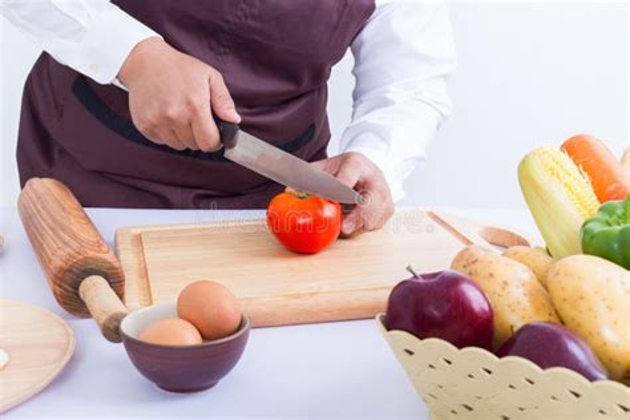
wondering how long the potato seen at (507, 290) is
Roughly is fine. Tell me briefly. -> Maybe 0.09 m.
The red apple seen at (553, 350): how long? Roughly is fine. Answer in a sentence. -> That's around 0.07 m.
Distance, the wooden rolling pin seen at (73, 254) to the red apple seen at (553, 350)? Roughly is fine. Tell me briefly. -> Approximately 0.47 m.
